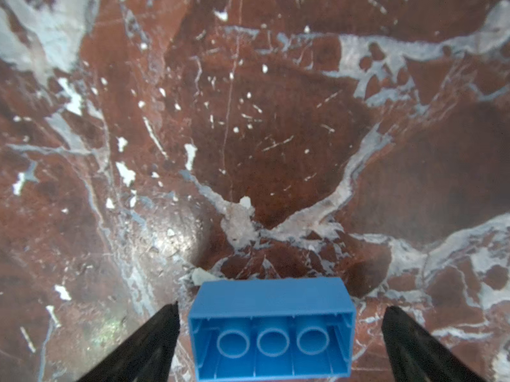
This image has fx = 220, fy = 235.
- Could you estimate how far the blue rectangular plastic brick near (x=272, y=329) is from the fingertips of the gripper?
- 0.010 meters.
